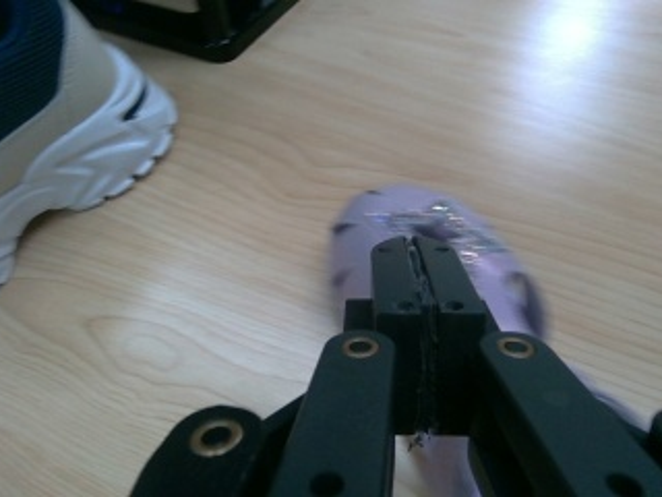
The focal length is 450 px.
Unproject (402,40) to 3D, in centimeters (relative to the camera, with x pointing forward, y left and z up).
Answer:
(31.0, -5.0, 14.6)

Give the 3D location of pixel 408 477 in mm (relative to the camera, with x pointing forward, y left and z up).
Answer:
(149, -26, -77)

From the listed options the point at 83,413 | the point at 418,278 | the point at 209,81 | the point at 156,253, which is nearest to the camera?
the point at 418,278

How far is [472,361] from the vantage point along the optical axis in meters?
0.07

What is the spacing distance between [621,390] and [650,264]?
0.224ft

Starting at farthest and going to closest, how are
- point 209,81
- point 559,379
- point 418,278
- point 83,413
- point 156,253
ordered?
point 209,81, point 156,253, point 83,413, point 418,278, point 559,379

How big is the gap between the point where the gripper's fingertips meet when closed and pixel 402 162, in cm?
14.2

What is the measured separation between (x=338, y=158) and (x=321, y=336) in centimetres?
10.4

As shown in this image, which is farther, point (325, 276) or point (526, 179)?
point (526, 179)

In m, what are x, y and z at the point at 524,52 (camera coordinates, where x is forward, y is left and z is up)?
(0.299, -0.134, 0.136)

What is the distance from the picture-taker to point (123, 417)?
171 mm

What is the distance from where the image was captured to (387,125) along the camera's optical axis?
10.23 inches

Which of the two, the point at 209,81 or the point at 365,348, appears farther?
the point at 209,81

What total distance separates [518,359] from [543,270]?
5.86 inches

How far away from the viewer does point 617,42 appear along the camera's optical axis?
0.30 m

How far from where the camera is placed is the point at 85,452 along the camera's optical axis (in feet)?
0.54

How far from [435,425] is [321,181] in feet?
0.57

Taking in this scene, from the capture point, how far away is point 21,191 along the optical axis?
0.20 meters

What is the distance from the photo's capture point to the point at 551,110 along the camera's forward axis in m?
0.26

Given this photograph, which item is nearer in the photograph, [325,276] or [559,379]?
[559,379]

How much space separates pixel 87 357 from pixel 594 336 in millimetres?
206

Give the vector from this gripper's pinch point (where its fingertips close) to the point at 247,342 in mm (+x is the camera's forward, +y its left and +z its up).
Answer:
(75, 52, -32)

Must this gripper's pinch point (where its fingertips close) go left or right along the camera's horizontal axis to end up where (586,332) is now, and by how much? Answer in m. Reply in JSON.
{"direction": "right", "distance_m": 0.088}

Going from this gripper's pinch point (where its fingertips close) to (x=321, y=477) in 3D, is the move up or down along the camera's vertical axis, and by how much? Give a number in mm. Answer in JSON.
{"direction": "down", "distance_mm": 18}

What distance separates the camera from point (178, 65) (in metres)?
0.30

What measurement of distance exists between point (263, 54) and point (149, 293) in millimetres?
184

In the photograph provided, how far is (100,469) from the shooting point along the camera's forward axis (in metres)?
0.16
